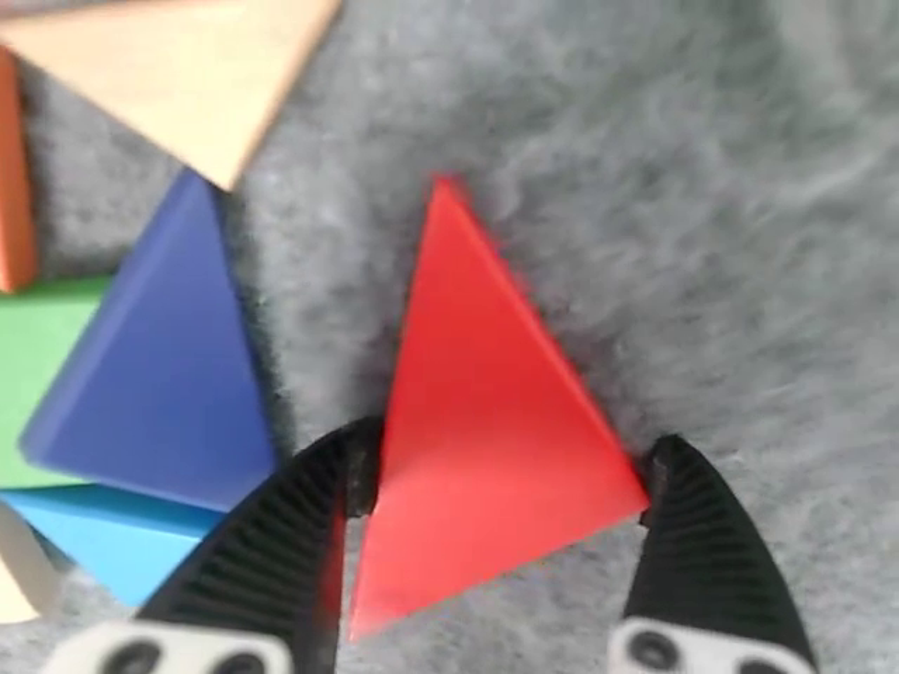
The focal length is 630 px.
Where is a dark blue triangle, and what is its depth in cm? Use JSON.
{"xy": [162, 365], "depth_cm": 10.0}
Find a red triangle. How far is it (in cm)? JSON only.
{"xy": [482, 434], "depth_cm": 11.3}
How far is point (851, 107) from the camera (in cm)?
8.9
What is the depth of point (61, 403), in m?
0.095
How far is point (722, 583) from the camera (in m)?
0.086
